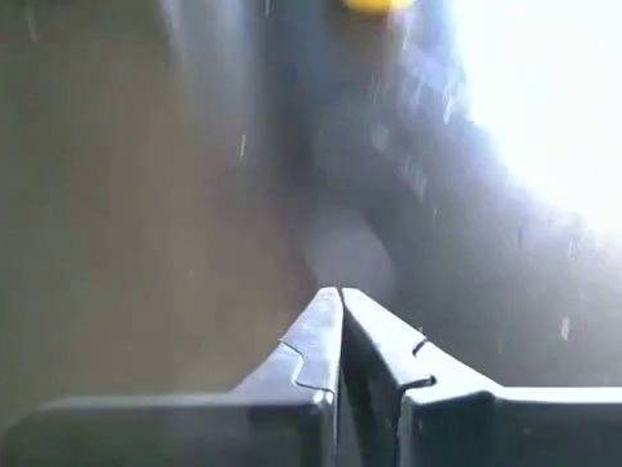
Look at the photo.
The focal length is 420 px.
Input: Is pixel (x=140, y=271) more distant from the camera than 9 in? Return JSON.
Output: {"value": false}
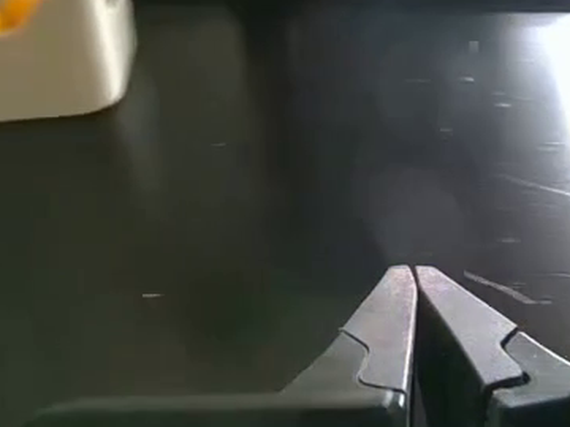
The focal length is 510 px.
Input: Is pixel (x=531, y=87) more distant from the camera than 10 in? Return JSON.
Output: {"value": true}
